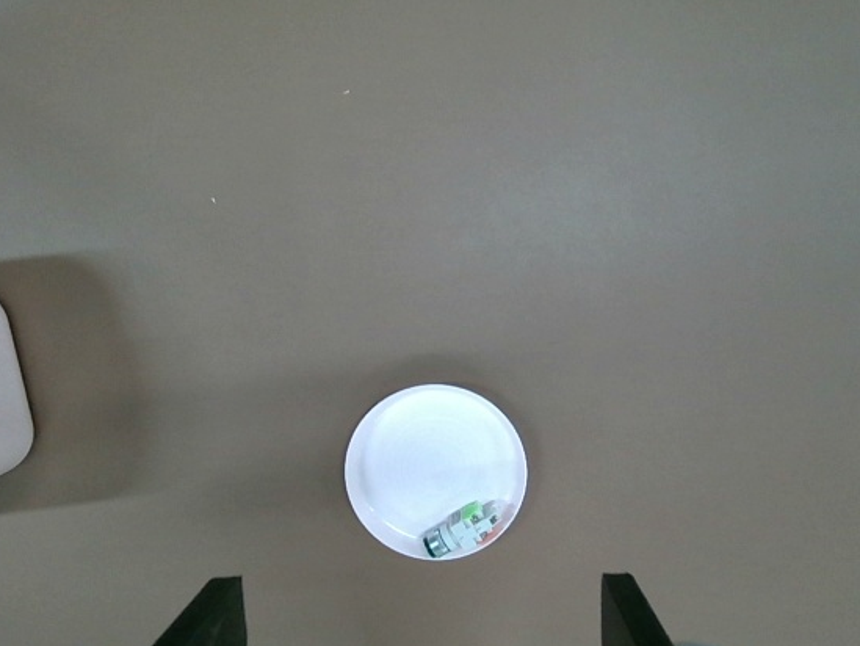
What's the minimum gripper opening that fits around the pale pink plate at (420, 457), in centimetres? about 18.3 centimetres
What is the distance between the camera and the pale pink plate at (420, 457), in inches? about 24.5 inches
